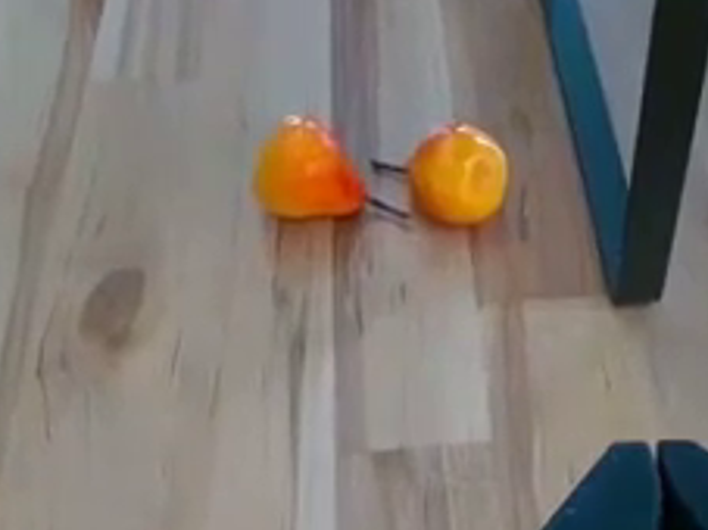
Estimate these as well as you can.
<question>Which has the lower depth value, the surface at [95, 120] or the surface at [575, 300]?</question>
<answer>surface at [575, 300]</answer>
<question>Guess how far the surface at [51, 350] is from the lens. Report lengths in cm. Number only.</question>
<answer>32</answer>
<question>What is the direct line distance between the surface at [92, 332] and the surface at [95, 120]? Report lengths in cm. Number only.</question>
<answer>10</answer>
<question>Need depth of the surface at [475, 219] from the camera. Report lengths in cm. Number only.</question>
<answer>33</answer>
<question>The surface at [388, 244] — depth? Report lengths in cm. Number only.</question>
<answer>34</answer>
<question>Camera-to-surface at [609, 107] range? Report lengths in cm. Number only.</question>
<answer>37</answer>
